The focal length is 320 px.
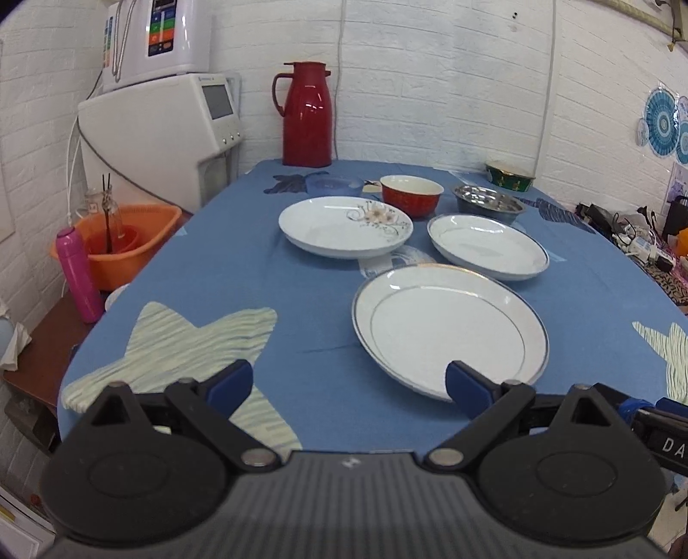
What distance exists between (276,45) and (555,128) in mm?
922

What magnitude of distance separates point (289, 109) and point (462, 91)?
0.51 m

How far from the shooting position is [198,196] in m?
0.73

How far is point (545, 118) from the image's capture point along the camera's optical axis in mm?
817

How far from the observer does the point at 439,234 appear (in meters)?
0.45

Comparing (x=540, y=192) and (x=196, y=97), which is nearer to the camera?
(x=196, y=97)

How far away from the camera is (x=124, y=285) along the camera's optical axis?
56.2 centimetres

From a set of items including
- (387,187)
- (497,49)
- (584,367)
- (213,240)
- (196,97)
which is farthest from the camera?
(497,49)

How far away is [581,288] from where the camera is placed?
382 millimetres

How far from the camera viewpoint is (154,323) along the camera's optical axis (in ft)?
0.89

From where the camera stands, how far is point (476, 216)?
0.48 metres

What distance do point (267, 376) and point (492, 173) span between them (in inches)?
33.54

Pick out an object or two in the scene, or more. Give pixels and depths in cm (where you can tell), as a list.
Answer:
- green bowl (510, 174): 78.2 cm
- red jug (308, 114): 74.2 cm
- pink bottle (80, 275): 44.8 cm
- white appliance (158, 128): 60.9 cm
- steel bowl (488, 202)
- flower plate (345, 226): 46.9 cm

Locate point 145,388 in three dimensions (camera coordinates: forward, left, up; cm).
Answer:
(20.5, 16.6, -8.2)

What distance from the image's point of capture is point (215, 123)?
2.147 feet

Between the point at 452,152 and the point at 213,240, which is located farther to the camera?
the point at 452,152

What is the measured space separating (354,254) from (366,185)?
365mm

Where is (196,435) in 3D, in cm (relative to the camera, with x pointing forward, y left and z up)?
(6.8, 4.1, -3.8)
